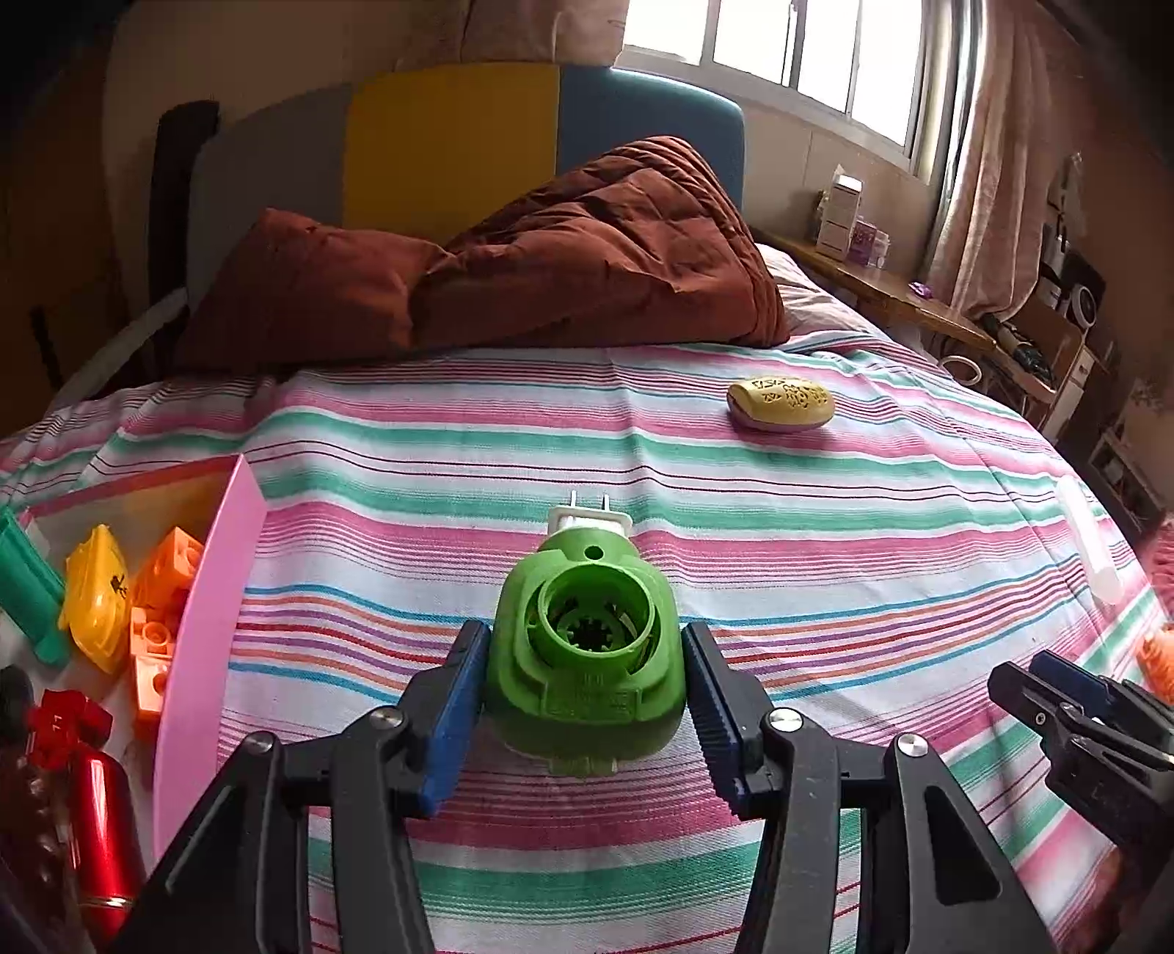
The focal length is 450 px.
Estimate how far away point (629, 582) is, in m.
0.10
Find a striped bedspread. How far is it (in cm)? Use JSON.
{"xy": [866, 561], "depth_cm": 18.1}
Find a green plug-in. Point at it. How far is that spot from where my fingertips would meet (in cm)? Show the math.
Where the fingertips would meet: pixel (581, 631), depth ≈ 13.1 cm
Green plug-in: pixel (585, 680), depth ≈ 9.2 cm
Ahead = object depth - fingertip depth = 9.2 - 13.1 = -3.9 cm
Right of the fingertips ≈ 0.1 cm
Down from the fingertips ≈ 0.1 cm
Total distance = sqrt(ahead^2 + right^2 + down^2) = sqrt((-3.9)^2 + 0.1^2 + 0.1^2) = 3.9 cm
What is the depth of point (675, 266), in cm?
31.0
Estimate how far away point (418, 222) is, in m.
0.62
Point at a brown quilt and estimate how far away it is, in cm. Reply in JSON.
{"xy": [629, 249], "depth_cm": 29.0}
